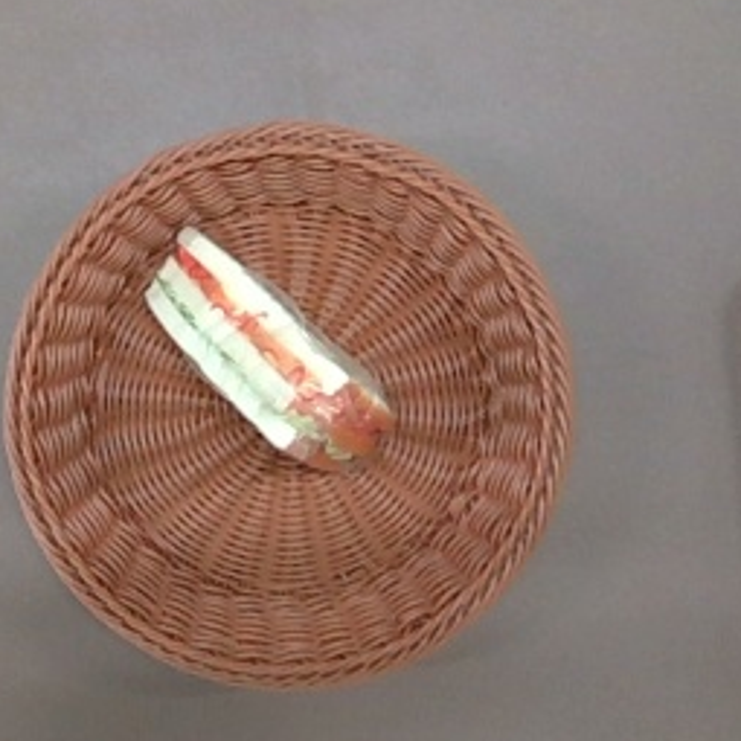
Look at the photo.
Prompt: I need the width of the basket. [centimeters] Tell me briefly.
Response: To fit around the basket, the fingers should spread 29 cm.

